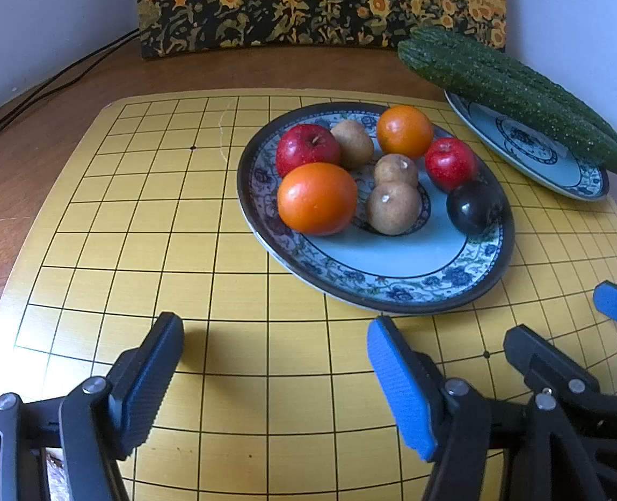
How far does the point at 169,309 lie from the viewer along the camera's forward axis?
12.6cm

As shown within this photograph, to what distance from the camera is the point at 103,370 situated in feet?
0.349

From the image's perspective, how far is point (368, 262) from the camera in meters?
0.144

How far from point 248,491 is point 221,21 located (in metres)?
0.388

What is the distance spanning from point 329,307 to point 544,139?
0.885 feet

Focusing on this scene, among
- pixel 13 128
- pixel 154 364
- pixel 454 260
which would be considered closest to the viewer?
pixel 154 364

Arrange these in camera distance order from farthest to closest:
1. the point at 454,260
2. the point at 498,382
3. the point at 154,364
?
1. the point at 454,260
2. the point at 498,382
3. the point at 154,364

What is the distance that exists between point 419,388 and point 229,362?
71 millimetres

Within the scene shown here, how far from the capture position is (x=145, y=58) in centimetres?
28.5

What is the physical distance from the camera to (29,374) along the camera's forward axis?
96mm

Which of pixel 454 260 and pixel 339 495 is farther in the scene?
pixel 454 260

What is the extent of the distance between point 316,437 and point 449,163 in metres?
0.145

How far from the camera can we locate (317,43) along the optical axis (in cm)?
32.1

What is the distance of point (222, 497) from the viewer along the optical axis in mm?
86

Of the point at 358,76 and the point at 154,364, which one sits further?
the point at 358,76

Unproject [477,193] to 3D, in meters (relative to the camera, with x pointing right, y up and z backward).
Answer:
(0.084, 0.027, -0.144)

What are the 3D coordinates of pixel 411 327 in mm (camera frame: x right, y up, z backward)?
(44, -33, -132)

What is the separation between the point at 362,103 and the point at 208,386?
19.1 centimetres

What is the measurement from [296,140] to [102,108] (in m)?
0.198

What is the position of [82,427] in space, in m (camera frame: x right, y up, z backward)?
(-0.047, -0.039, -0.050)

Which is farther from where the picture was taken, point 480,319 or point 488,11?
point 488,11

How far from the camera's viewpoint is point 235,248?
0.483 feet

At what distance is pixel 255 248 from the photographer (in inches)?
5.84
